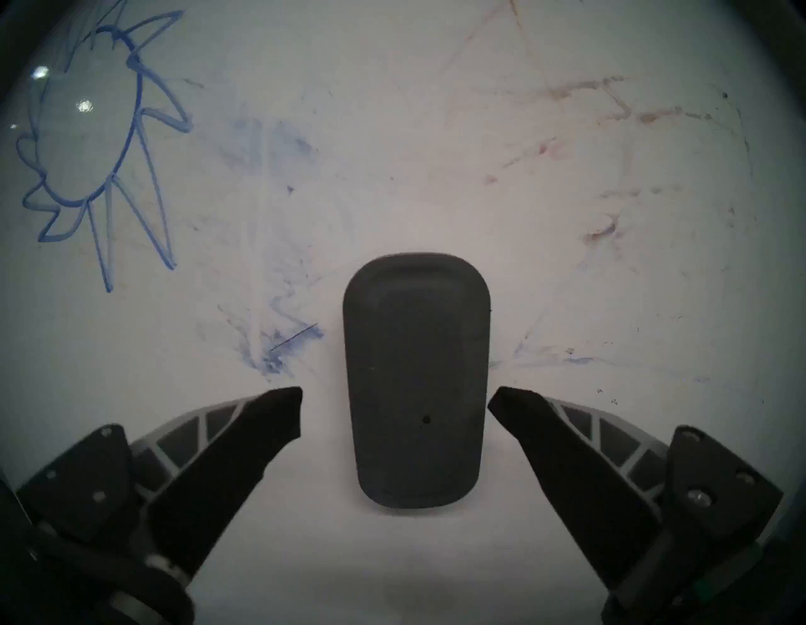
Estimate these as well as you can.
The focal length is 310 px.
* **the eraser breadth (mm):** 59
